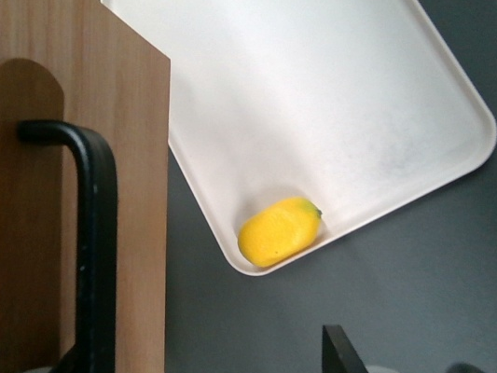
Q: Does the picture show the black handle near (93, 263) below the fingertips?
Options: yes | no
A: no
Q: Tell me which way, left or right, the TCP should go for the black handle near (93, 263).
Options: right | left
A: left
